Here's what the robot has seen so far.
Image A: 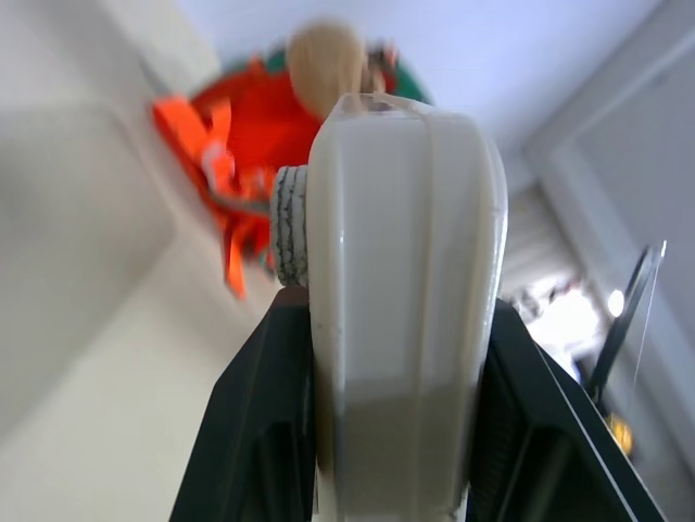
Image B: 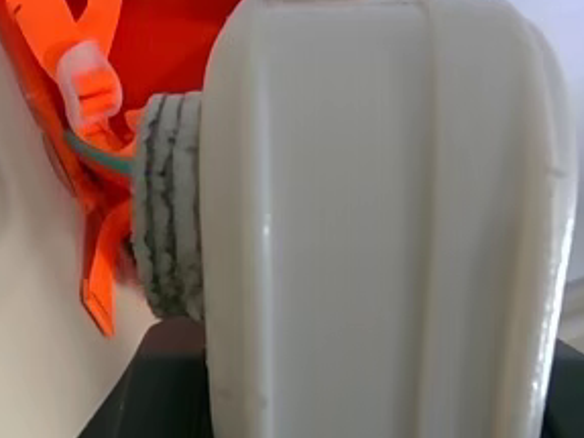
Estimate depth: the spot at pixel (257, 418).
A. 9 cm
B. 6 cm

B

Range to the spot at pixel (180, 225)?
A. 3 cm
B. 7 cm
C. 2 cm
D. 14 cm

B

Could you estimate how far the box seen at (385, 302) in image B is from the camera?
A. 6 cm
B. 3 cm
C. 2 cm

A

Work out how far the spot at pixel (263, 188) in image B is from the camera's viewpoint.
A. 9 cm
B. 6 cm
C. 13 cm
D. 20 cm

B

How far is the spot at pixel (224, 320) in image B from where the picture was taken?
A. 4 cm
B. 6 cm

B

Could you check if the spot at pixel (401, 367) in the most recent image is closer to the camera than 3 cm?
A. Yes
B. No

B

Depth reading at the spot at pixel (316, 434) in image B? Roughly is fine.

6 cm.

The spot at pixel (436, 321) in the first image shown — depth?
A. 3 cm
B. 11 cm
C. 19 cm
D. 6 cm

D

